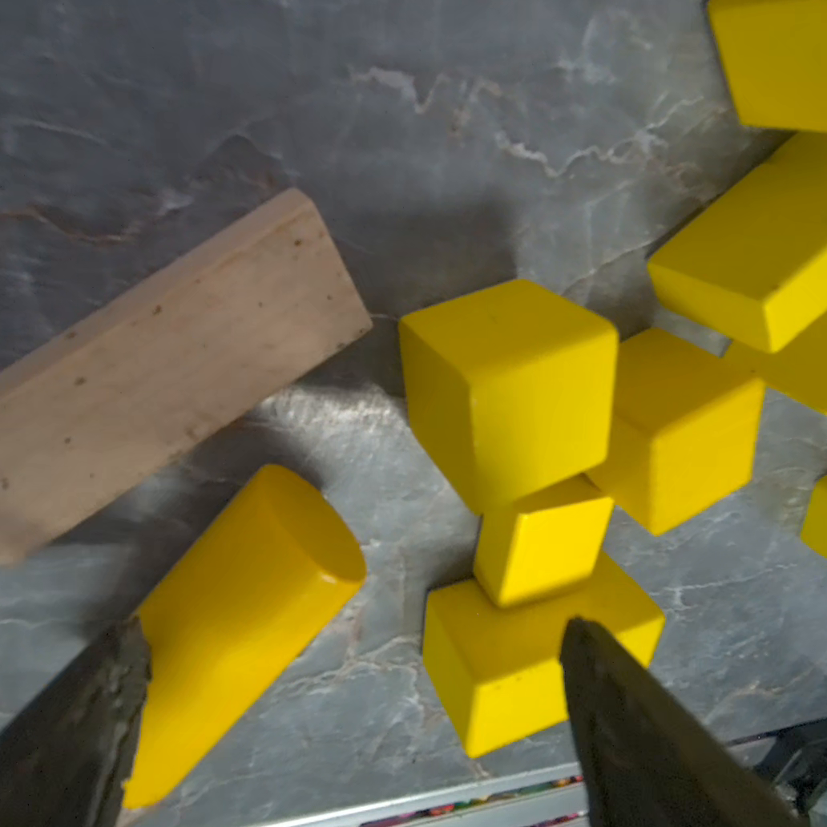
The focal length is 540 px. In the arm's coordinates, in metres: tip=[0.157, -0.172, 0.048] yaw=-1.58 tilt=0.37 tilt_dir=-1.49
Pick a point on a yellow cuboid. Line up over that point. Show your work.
Yellow cuboid: at (504, 659)
Going straight down, the gripper lands at: (323, 612)
Error right in the image: about 0.046 m
Error up in the image: about -0.036 m
Image right, in the arm's axes = (cos(yaw), sin(yaw)) = (cos(-1.58), sin(-1.58)) = (-0.009, -1.000)
Image up, in the arm's axes = (-sin(yaw), cos(yaw)) = (1.000, -0.009)
Move = error right * image right + error up * image up = 0.046 * (-0.009, -1.000) + (-0.036) * (1.000, -0.009) = (-0.036, -0.046) m
Target = tip + move = (0.157, -0.172) + (-0.036, -0.046) = (0.121, -0.218) m
Distance to move = sqrt((-0.036)^2 + (-0.046)^2) = 0.058 m
Lined up before moving (within 0.02 m)? 0.058 >= 0.02, so no
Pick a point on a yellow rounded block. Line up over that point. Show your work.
Yellow rounded block: at (239, 611)
Going straight down, the gripper lands at: (323, 612)
Error right in the image: about -0.015 m
Error up in the image: about 0.003 m
Image right, in the arm's axes = (cos(yaw), sin(yaw)) = (cos(-1.58), sin(-1.58)) = (-0.009, -1.000)
Image up, in the arm's axes = (-sin(yaw), cos(yaw)) = (1.000, -0.009)
Move = error right * image right + error up * image up = -0.015 * (-0.009, -1.000) + 0.003 * (1.000, -0.009) = (0.003, 0.015) m
Target = tip + move = (0.157, -0.172) + (0.003, 0.015) = (0.160, -0.157) m
Distance to move = sqrt(0.003^2 + 0.015^2) = 0.015 m
Lined up before moving (within 0.02 m)? 0.015 < 0.02, so yes
